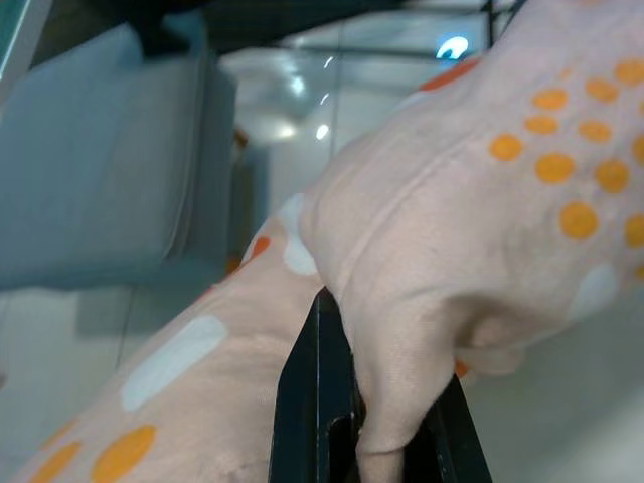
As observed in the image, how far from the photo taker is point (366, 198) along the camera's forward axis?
0.275 ft

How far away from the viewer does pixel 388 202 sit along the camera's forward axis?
7.9 centimetres

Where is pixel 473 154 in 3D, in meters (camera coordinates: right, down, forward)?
(0.030, -0.017, 0.082)

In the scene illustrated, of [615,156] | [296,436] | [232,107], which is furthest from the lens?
[232,107]

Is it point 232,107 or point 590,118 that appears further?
point 232,107

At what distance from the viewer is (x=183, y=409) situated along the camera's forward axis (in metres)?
0.093

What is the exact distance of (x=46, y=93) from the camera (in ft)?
2.893

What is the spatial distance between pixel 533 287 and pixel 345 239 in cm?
3.7

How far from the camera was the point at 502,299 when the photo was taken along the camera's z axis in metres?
0.073

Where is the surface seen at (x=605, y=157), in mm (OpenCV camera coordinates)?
(61, -17, 88)

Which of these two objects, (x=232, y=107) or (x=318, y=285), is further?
(x=232, y=107)

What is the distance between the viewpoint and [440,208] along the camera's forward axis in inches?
2.93

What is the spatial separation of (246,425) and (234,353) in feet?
0.070

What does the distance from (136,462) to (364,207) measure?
0.087m

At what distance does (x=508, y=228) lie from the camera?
76 millimetres

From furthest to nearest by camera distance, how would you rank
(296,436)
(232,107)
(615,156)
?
(232,107) > (615,156) > (296,436)

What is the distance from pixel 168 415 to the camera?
0.310 feet

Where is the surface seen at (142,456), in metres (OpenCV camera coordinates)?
(-0.046, 0.057, 0.104)

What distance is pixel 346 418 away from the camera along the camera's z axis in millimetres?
63

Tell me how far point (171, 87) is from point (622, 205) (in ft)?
2.738

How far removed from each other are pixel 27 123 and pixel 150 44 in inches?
13.90
